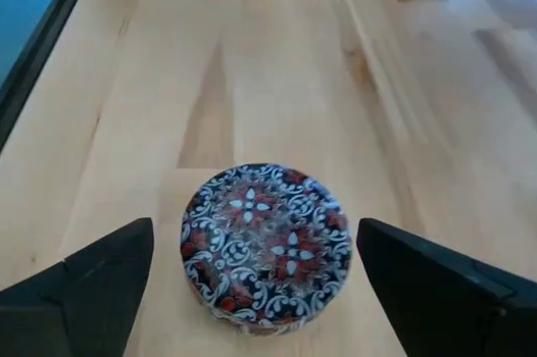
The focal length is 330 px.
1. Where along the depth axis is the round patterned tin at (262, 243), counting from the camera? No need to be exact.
approximately 0.11 meters
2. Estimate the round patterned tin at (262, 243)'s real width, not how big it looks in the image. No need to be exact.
approximately 0.06 meters
